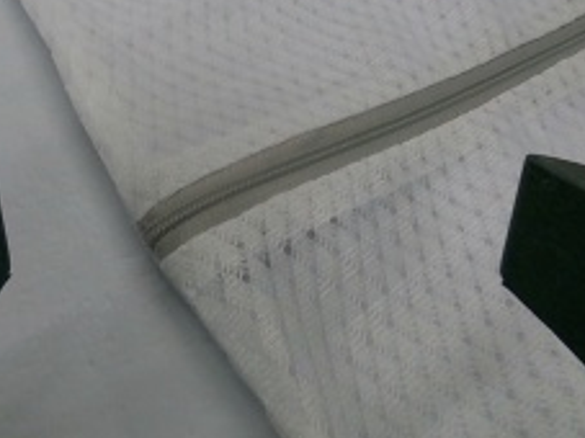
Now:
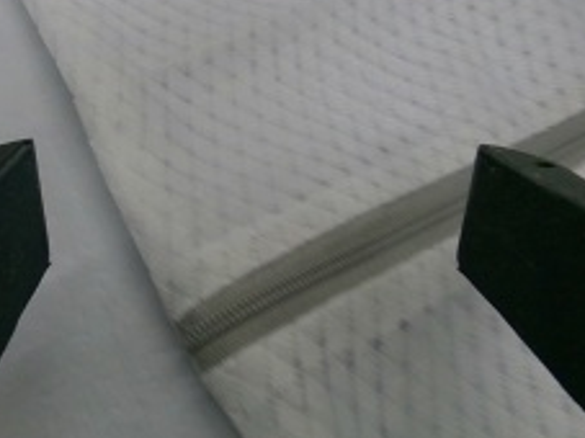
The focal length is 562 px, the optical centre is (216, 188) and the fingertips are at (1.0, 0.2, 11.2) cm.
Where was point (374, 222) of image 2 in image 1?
[310, 141]
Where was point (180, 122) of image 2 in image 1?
[144, 72]
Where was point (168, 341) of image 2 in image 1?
[132, 245]
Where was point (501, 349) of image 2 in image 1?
[419, 243]
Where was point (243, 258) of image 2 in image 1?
[195, 168]
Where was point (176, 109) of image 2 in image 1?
[140, 62]
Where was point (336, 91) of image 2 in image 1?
[279, 48]
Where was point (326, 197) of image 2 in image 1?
[267, 123]
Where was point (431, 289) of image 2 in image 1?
[358, 194]
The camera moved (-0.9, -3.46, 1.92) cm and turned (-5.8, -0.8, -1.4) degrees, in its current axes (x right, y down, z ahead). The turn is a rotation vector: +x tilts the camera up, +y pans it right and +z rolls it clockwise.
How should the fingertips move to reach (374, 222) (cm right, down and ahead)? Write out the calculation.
In image 1: (310, 141)
Lens distortion: small
Corrected for the turn = (310, 141) rotated by (5.8, 0.8, 1.4) degrees = (321, 85)
Parallax in y = 85 - 222 = -137 px
Pixels from centre = 85 - 188 = -103 px
Depth = (focal length × move down - pixels from centre × move ahead) / parallax = (562 × (-3.46) - (-103) × 1.92) / (-137) = (-1944.52 - (-197.76)) / (-137) = -1746.76 / (-137) = 12.8 cm
Right of the camera = (x - centre x) × depth / focal length = (374 - 216) × 12.8 / 562 = 3.6 cm
Down from the camera = (y - centre y) × depth / focal length = (222 - 188) × 12.8 / 562 = 0.8 cm
From the fingertips = (right, down, depth) - fingertips = (3.6, 0.8, 12.8) - (1.0, 0.2, 11.2) = (2.6, 0.6, 1.6) cm
Between the fingers? maybe
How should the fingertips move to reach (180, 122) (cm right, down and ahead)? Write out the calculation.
In image 1: (144, 72)
Lens distortion: small
Corrected for the turn = (144, 72) rotated by (5.8, 0.8, 1.4) degrees = (154, 10)
Parallax in y = 10 - 122 = -112 px
Pixels from centre = 10 - 188 = -178 px
Depth = (focal length × move down - pixels from centre × move ahead) / parallax = (562 × (-3.46) - (-178) × 1.92) / (-112) = (-1944.52 - (-341.76)) / (-112) = -1602.76 / (-112) = 14.3 cm
Right of the camera = (x - centre x) × depth / focal length = (180 - 216) × 14.3 / 562 = -0.9 cm
Down from the camera = (y - centre y) × depth / focal length = (122 - 188) × 14.3 / 562 = -1.7 cm
From the fingertips = (right, down, depth) - fingertips = (-0.9, -1.7, 14.3) - (1.0, 0.2, 11.2) = (-1.9, -1.9, 3.1) cm
Between the fingers? no
